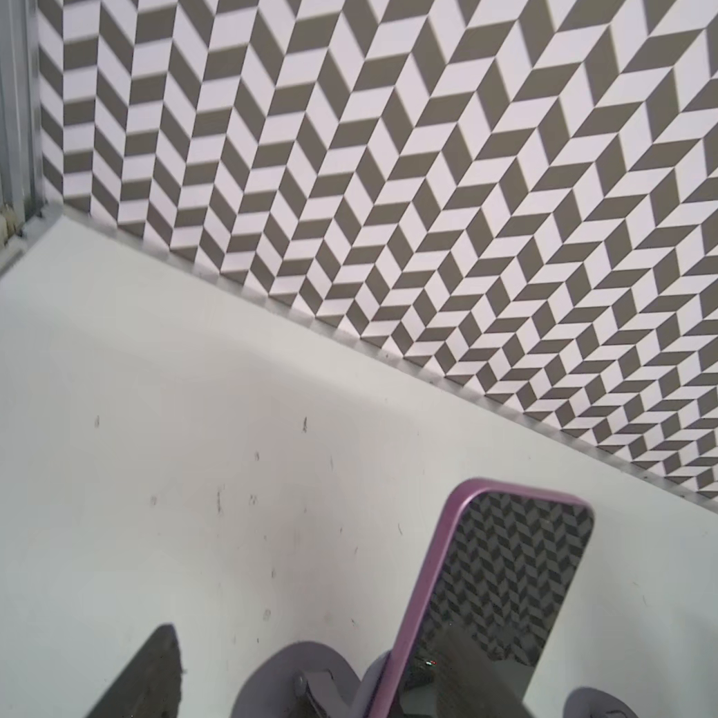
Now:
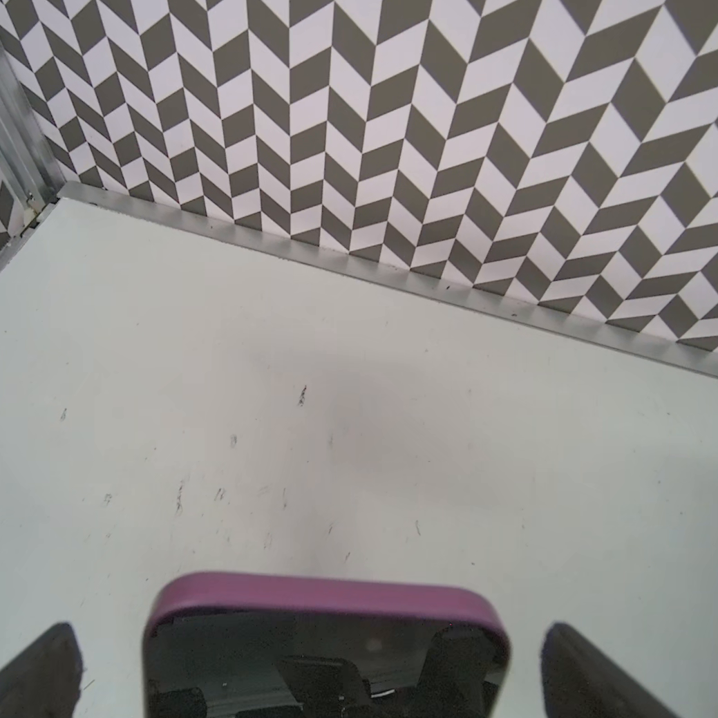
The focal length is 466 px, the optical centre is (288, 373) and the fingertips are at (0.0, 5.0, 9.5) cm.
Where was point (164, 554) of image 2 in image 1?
[210, 550]
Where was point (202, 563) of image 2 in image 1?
[247, 556]
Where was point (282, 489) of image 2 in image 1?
[301, 498]
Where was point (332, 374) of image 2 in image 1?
[325, 411]
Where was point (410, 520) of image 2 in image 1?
[395, 524]
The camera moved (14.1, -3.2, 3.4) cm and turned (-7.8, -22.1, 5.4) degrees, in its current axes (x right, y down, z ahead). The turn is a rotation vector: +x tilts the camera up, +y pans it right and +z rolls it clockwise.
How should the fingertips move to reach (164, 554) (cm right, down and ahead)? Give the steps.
In image 1: (210, 550)
Lens distortion: small
Without the rotation = (210, 550) rotated by (7.8, 22.1, -5.4) degrees = (405, 480)
Disparity in x = 405 - 164 = 241 px
Pixels from centre = 405 - 288 = 117 px
Depth = (focal length * move right - pixels from centre * move ahead) / disparity = (466 * 14.1 - 117 * 3.4) / 241 = (6570.6 - 397.8) / 241 = 6172.8 / 241 = 25.6 cm
Right of the camera ~ -6.9 cm
Down from the camera ~ 9.3 cm
Offset = (right, down, depth) - fingertips = (-6.9, 9.3, 25.6) - (0.0, 5.0, 9.5) = (-6.9, 4.3, 16.1) cm
Between the fingers? no
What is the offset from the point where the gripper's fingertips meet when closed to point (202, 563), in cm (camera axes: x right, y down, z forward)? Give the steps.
In image 1: (247, 556)
Lens distortion: small
Without the rotation = (247, 556) rotated by (7.8, 22.1, -5.4) degrees = (444, 487)
Disparity in x = 444 - 202 = 242 px
Pixels from centre = 444 - 288 = 156 px
Depth = (focal length * move right - pixels from centre * move ahead) / disparity = (466 * 14.1 - 156 * 3.4) / 242 = (6570.6 - 530.4) / 242 = 6040.2 / 242 = 25.0 cm
Right of the camera ~ -4.7 cm
Down from the camera ~ 9.6 cm
Offset = (right, down, depth) - fingertips = (-4.7, 9.6, 25.0) - (0.0, 5.0, 9.5) = (-4.7, 4.6, 15.5) cm
Between the fingers? no
